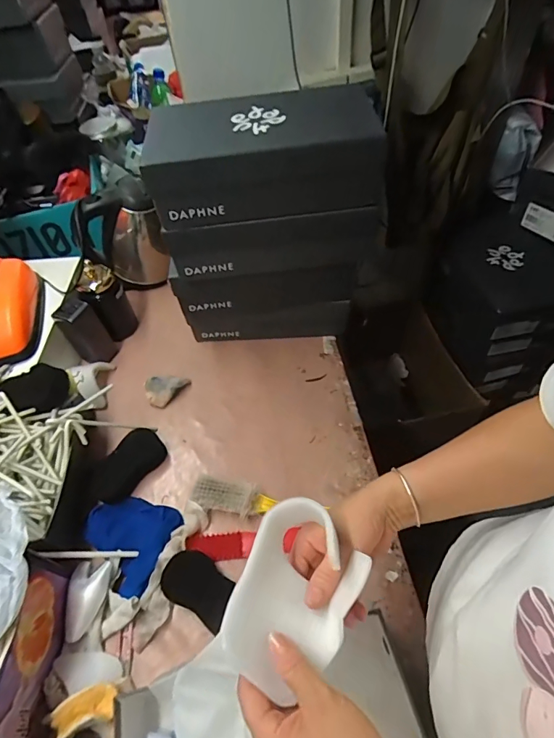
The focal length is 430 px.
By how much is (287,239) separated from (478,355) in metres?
0.650

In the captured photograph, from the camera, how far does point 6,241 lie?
2.977 feet

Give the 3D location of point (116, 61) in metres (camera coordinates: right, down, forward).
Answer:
(-0.601, -1.151, 1.602)

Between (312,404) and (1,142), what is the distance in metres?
0.946

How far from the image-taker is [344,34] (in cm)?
71.0

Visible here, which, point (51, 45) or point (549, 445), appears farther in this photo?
point (51, 45)

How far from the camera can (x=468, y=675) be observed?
1.054 feet

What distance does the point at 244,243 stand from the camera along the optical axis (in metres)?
0.609

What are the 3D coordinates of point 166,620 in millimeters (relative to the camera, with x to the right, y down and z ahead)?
(-144, 327, 558)

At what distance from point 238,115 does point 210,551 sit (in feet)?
1.918

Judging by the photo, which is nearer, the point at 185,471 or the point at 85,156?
the point at 185,471

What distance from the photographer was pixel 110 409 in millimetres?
760

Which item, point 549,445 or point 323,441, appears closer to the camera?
point 549,445

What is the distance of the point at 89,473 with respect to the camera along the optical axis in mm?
653

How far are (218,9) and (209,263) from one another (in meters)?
0.389

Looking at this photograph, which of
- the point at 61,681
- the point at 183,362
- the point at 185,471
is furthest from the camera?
the point at 183,362

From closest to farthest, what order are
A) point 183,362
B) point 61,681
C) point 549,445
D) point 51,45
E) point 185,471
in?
1. point 549,445
2. point 61,681
3. point 185,471
4. point 183,362
5. point 51,45

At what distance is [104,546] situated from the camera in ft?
1.950

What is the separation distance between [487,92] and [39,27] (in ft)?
3.079

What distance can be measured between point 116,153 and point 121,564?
971 millimetres

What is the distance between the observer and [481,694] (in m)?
0.305

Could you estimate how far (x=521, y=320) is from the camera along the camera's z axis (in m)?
0.894

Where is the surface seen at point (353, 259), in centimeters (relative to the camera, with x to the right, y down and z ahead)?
(11.6, -16.5, 64.7)
